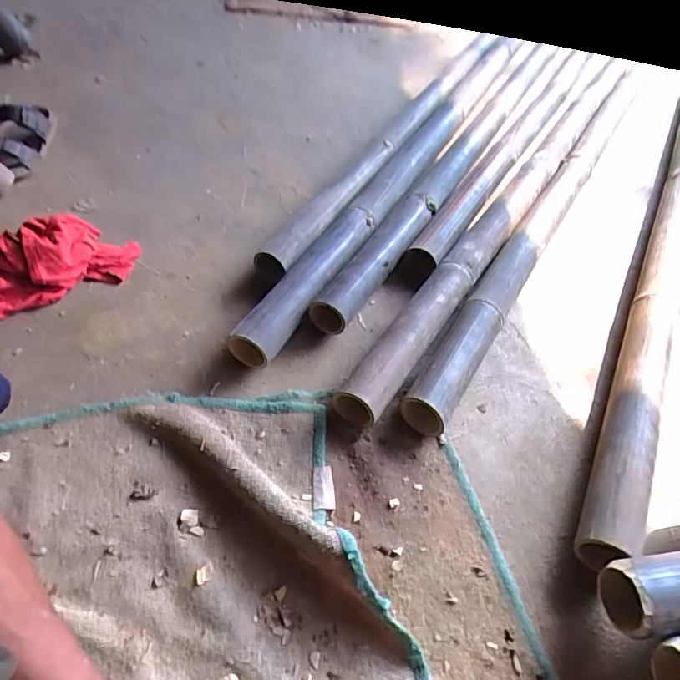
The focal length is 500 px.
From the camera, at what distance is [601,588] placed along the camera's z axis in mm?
472

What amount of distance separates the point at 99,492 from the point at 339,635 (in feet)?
0.960

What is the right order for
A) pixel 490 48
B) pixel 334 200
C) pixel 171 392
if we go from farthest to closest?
pixel 490 48 → pixel 334 200 → pixel 171 392

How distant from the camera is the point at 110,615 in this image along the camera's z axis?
47.2 cm

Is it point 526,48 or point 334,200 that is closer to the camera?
point 334,200

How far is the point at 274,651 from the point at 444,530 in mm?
213

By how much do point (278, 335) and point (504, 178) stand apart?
0.629 m

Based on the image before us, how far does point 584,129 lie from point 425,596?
1070 mm

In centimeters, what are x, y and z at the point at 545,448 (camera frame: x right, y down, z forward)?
(26.0, 13.7, 63.3)

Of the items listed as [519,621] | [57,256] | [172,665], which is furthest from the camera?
[57,256]

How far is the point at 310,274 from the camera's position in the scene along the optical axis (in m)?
0.722

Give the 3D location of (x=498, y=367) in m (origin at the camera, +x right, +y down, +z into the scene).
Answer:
(0.228, 0.039, 0.719)

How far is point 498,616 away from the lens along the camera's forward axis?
0.501 metres

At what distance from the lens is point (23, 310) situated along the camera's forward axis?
27.24 inches

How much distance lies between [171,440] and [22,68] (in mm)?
1086

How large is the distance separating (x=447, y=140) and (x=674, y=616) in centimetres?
91.7

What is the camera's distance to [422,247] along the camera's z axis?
0.788 metres

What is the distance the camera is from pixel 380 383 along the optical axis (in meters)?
0.614

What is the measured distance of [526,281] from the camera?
78.3 centimetres

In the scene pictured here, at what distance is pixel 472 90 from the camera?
1125 mm

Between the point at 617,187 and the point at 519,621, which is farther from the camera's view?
the point at 617,187

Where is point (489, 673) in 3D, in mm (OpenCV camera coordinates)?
(141, 313, 469)

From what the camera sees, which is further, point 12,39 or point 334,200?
point 12,39
